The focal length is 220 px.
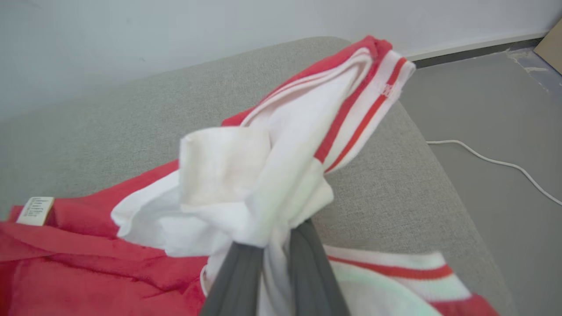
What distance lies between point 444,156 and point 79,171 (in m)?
0.772

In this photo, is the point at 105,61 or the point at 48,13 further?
the point at 105,61

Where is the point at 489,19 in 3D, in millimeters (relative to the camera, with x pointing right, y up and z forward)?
(658, 428, 638)

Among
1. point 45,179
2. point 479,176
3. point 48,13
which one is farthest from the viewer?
point 479,176

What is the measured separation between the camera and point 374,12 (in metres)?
0.568

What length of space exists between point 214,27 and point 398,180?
53.6cm

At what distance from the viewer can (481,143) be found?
589 millimetres

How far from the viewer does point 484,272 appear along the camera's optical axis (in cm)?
19.0

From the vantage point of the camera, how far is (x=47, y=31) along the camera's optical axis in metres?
0.455

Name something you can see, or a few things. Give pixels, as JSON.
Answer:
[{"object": "white cable", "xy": [496, 162]}]

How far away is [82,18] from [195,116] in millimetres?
433

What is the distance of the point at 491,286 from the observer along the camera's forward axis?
0.185 m

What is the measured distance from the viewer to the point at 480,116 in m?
0.630

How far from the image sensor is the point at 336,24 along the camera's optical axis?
0.581 meters

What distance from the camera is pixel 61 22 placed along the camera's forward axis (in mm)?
445

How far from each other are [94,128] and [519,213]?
87.0cm

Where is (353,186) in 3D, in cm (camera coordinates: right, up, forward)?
(7.8, -3.2, 23.0)

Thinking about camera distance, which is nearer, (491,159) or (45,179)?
(45,179)
